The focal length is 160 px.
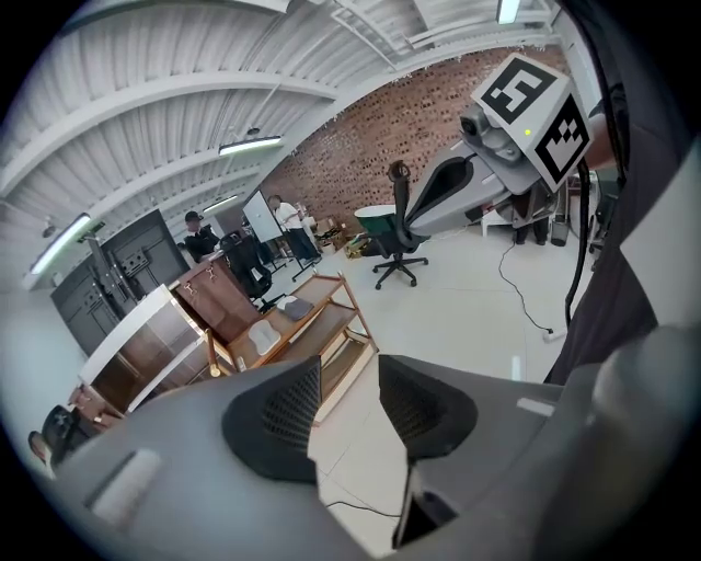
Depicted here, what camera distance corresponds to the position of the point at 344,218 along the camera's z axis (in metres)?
3.360

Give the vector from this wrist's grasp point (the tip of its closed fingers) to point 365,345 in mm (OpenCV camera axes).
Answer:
(87, 388, 942)

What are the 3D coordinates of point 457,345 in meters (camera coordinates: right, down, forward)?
(0.688, 0.432, 0.925)

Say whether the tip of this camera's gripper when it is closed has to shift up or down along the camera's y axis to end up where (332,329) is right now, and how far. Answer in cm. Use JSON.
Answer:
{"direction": "down", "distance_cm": 22.5}

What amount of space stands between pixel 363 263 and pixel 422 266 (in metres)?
0.885

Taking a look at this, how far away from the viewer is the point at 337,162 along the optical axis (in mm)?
2687

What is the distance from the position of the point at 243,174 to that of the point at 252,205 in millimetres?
1860

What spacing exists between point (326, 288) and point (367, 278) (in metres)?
1.232

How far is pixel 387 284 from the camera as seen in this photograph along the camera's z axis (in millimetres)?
1763

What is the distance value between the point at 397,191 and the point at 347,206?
2055mm

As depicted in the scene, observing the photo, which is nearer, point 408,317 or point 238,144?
point 408,317

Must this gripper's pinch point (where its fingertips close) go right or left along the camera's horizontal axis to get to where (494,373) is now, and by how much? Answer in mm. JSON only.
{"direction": "right", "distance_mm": 795}

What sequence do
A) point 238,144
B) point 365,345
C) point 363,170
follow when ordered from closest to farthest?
point 365,345, point 238,144, point 363,170

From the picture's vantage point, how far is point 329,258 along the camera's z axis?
3.140 m

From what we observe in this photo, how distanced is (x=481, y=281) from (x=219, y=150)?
11.562 ft

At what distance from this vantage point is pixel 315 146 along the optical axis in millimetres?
2665

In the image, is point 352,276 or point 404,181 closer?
point 404,181

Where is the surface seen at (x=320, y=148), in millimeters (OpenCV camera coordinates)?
(-583, -2500, 2658)

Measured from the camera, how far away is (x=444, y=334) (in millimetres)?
1033

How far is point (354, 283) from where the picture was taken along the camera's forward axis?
2044 millimetres

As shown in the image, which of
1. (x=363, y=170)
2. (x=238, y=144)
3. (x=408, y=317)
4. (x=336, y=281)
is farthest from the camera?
(x=363, y=170)

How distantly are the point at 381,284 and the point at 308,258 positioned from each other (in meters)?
2.047

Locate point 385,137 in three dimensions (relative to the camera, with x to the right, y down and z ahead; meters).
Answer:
(0.519, -2.169, 2.052)

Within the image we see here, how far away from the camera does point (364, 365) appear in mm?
1063

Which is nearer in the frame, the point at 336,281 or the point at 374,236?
the point at 336,281

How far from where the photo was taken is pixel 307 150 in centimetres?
280.1

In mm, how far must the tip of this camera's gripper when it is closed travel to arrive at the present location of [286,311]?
721
